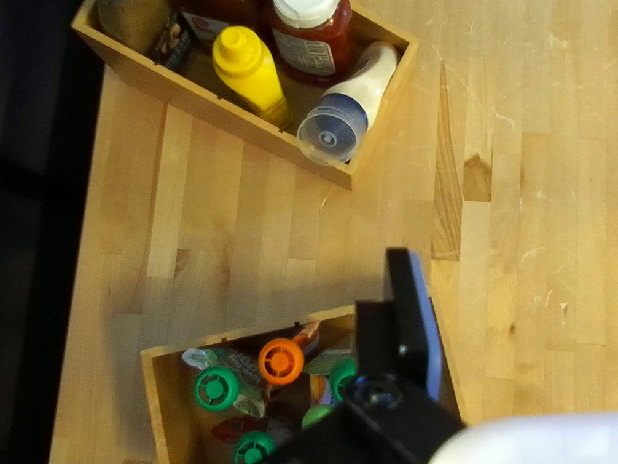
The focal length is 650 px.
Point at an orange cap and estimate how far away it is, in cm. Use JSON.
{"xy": [282, 358], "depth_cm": 45.8}
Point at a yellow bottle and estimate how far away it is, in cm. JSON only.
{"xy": [245, 67], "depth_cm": 52.3}
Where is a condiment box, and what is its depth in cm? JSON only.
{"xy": [192, 90], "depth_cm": 57.2}
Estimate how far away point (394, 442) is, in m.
0.10
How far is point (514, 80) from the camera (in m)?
0.66
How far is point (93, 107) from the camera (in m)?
0.88
